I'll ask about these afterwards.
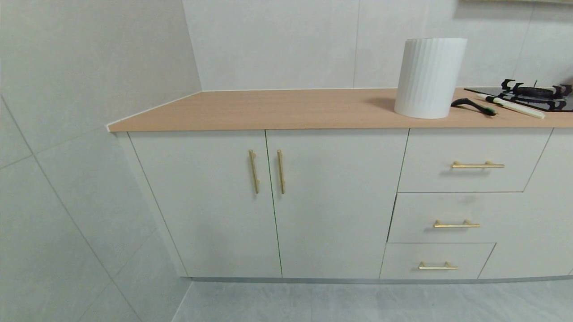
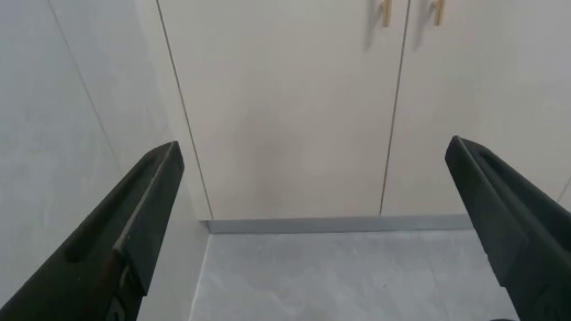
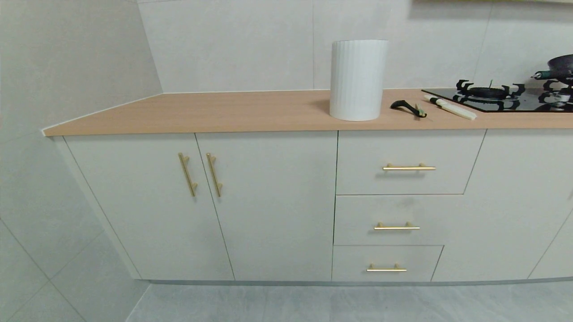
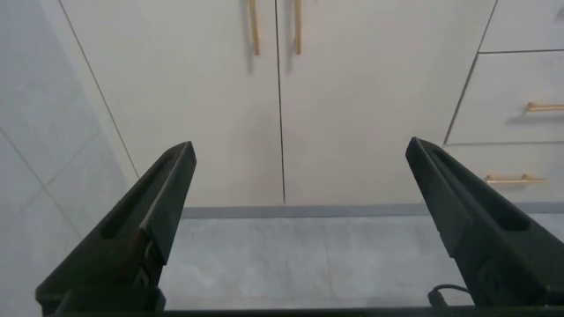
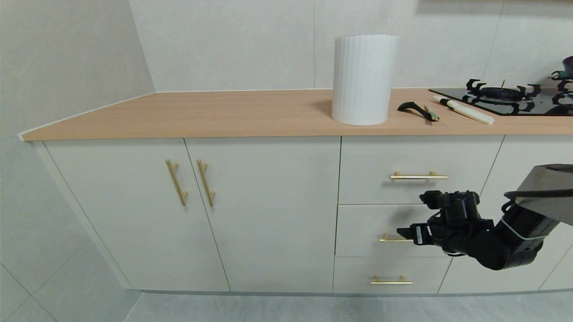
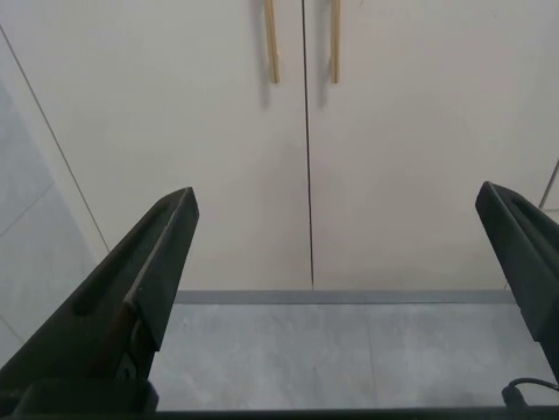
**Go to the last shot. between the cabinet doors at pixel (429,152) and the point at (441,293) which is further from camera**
That's the point at (441,293).

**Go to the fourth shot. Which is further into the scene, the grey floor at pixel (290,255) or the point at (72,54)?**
It's the grey floor at pixel (290,255).

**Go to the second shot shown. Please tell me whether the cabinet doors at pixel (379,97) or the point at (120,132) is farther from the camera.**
The cabinet doors at pixel (379,97), it's more distant.

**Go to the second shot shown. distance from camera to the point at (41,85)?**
It's 0.380 m away.

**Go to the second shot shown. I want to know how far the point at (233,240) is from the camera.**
Looks like 0.934 m.

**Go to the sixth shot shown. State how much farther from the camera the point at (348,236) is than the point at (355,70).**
Something like 0.185 m.

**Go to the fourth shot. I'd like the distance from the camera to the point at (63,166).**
Around 0.582 m.

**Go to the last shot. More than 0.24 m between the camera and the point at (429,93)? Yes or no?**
yes

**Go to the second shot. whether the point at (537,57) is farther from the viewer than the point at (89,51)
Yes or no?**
yes

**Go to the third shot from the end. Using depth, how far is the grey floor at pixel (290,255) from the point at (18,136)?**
About 0.670 m.

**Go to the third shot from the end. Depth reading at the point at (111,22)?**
Roughly 0.545 m.

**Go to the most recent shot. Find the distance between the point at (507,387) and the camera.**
I'd estimate 0.681 m.

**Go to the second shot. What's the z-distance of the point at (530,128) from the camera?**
Roughly 0.698 m.

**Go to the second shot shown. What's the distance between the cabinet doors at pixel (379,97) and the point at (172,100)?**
Just about 0.384 m.

